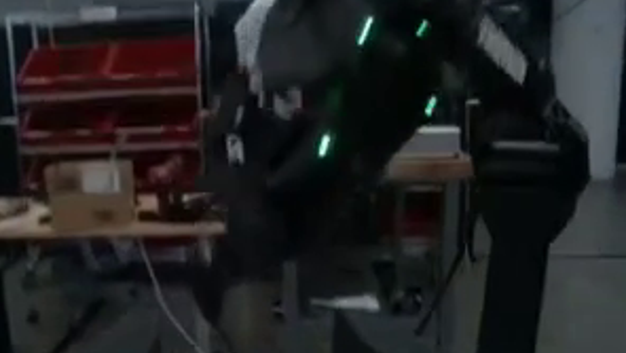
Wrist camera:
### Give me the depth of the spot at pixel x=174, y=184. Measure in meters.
2.88 meters.

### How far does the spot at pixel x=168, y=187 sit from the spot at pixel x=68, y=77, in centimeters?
204 centimeters.

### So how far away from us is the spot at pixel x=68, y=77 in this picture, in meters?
4.47 meters.

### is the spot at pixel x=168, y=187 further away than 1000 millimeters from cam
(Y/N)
Y.

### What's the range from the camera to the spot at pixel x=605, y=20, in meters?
6.01 meters.

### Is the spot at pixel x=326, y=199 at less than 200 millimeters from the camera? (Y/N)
N.

